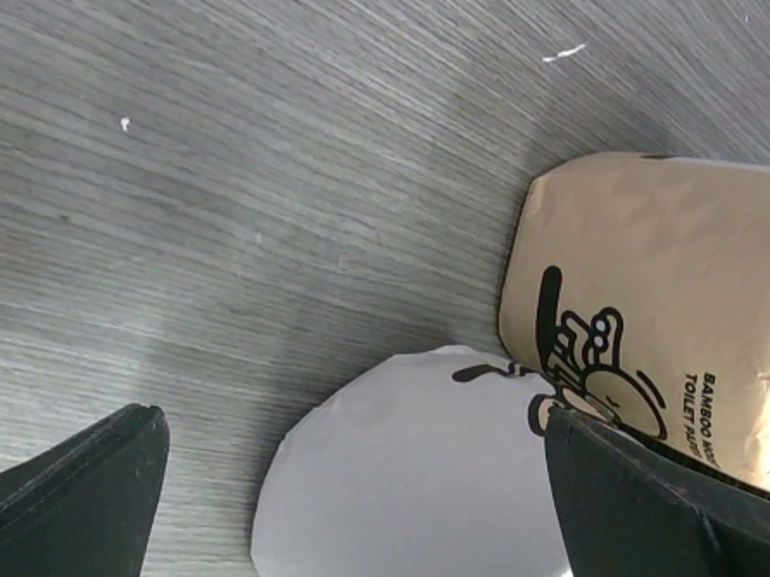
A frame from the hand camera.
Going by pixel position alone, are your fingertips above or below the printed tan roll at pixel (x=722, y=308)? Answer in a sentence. In the image, the fingertips are below the printed tan roll at pixel (x=722, y=308).
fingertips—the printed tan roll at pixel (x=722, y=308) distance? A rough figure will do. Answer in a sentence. The distance from the fingertips to the printed tan roll at pixel (x=722, y=308) is 11 cm.
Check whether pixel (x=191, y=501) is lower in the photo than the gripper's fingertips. Yes.
